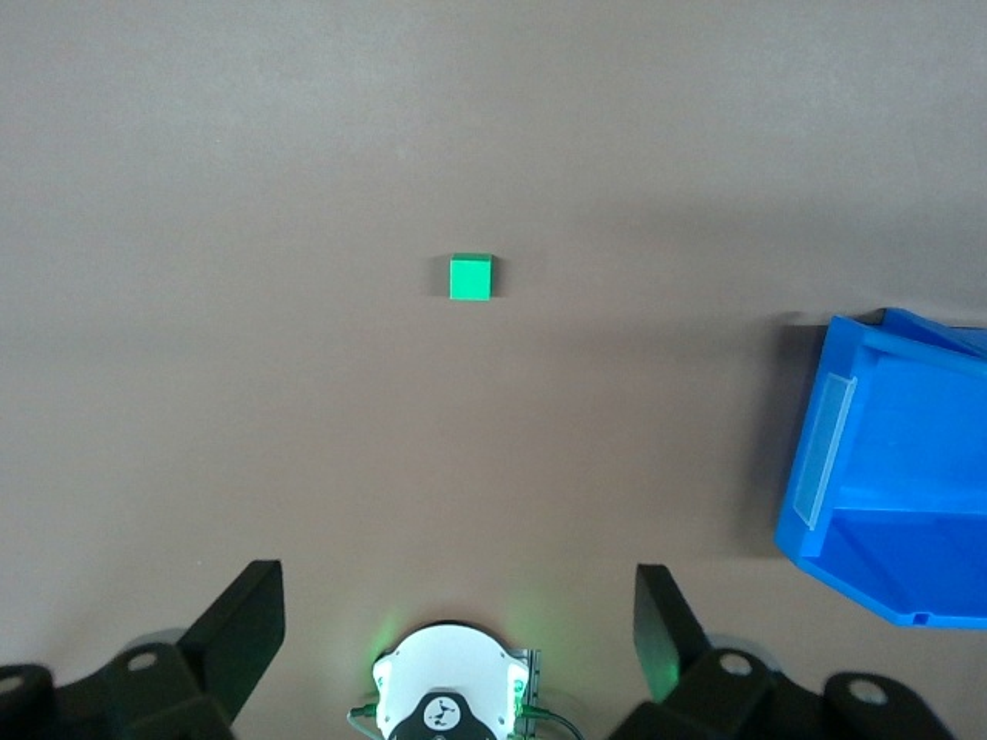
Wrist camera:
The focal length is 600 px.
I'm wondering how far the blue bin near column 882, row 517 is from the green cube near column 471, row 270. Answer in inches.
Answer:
19.5in
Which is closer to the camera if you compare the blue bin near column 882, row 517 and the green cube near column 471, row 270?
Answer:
The green cube
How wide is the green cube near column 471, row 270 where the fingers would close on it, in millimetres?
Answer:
34mm
